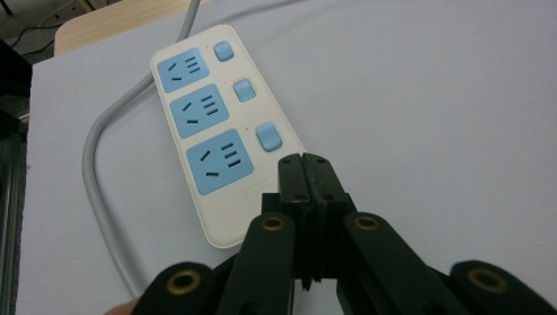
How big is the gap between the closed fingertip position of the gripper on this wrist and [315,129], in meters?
0.096

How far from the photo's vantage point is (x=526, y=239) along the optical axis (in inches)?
6.13

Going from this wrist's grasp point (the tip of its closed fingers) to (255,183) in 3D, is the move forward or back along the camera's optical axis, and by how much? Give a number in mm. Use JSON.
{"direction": "forward", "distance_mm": 46}

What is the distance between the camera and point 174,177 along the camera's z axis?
0.202 m

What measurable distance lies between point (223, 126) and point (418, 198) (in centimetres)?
12.8

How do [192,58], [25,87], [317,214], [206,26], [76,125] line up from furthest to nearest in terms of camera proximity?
[25,87]
[206,26]
[76,125]
[192,58]
[317,214]

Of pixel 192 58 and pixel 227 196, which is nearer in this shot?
pixel 227 196

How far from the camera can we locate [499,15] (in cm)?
23.1

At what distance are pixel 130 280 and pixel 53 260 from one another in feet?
0.212

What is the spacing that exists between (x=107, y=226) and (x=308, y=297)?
0.440 feet

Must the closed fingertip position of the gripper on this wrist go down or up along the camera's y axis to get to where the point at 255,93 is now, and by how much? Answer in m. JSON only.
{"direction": "up", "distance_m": 0.050}

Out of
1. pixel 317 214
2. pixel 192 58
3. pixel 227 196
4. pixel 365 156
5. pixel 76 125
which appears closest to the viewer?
pixel 317 214

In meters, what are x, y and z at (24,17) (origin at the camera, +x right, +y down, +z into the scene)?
(-1.597, -0.881, 1.783)

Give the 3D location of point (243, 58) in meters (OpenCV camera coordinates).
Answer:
(-0.025, -0.072, 0.207)

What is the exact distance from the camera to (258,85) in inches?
7.59

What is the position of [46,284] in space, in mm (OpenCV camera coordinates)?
(-147, 80, 180)

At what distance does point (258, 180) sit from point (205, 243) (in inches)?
2.20

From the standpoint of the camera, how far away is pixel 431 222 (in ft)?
0.543

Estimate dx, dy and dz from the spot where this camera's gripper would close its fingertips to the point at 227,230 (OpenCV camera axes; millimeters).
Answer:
(-36, 31, 37)

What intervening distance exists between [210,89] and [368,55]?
0.128 metres

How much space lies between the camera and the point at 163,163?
210 millimetres

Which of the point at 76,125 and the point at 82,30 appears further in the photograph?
the point at 82,30

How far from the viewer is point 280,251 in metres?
0.062

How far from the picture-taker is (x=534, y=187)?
0.168 m

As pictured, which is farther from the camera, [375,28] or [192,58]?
[375,28]

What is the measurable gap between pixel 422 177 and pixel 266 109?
0.107 m

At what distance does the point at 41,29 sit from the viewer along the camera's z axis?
170.0 centimetres
